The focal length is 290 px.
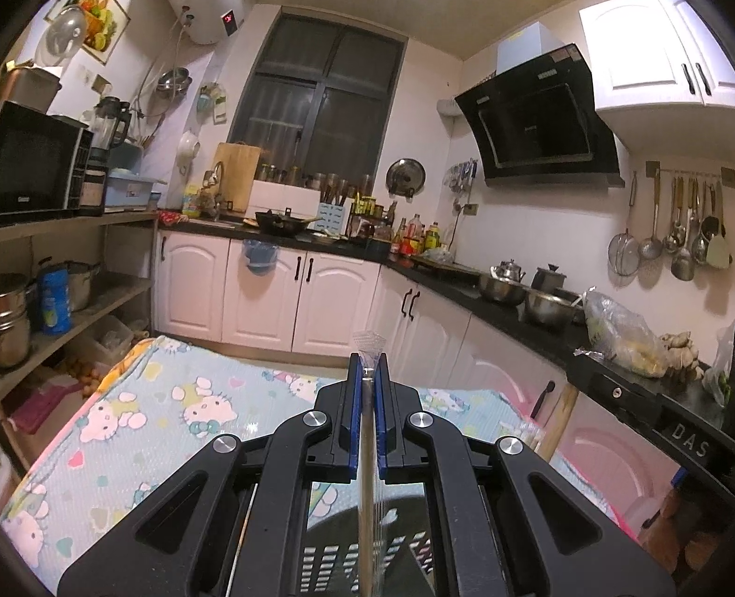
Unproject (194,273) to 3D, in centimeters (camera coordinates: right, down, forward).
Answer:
(-91.9, -13.3, 132.8)

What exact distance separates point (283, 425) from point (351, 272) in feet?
4.953

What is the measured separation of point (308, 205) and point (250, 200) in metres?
0.415

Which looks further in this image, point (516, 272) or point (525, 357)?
point (516, 272)

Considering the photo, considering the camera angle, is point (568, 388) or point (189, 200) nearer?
point (568, 388)

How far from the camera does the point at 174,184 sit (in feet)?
4.737

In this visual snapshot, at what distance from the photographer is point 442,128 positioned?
6.592ft

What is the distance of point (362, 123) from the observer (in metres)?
1.952

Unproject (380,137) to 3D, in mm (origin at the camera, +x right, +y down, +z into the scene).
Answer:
(100, -1255, 1994)

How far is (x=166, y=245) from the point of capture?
1.241 meters

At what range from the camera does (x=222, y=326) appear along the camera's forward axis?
1.464 metres

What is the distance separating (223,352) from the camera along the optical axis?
1511 mm

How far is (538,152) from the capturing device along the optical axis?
105.7 centimetres

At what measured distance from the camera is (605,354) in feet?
1.356

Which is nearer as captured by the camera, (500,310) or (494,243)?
(500,310)

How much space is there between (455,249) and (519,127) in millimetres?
956

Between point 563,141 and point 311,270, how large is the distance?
4.598 feet
